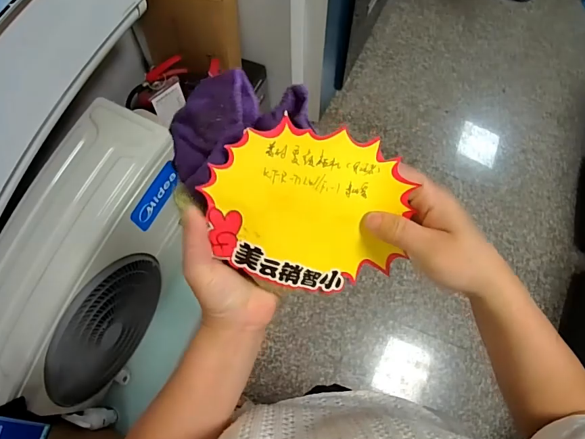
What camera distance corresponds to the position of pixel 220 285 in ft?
1.003

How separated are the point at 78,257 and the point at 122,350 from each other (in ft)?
1.361

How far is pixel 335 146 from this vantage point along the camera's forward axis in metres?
0.266

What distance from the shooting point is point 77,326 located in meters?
0.813

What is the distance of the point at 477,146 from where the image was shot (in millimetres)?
1512

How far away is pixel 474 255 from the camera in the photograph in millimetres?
258

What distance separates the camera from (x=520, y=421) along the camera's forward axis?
305 millimetres

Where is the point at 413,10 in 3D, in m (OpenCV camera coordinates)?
(0.568, -1.014, 1.761)

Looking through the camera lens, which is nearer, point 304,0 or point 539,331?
point 539,331

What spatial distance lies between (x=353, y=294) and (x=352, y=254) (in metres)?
1.060

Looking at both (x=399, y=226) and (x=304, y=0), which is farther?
(x=304, y=0)

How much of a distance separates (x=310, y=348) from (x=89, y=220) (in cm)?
80.2

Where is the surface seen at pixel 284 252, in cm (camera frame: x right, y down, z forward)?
(-0.6, 2.4, 30.1)

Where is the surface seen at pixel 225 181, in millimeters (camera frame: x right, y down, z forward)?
(-45, -26, 275)

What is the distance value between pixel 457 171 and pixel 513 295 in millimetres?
1329

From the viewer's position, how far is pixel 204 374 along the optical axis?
0.309 m

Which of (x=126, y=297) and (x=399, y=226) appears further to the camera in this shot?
(x=126, y=297)

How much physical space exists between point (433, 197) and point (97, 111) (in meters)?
0.862

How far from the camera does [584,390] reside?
0.277 meters

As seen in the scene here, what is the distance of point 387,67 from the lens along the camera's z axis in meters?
1.662

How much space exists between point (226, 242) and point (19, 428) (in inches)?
27.48
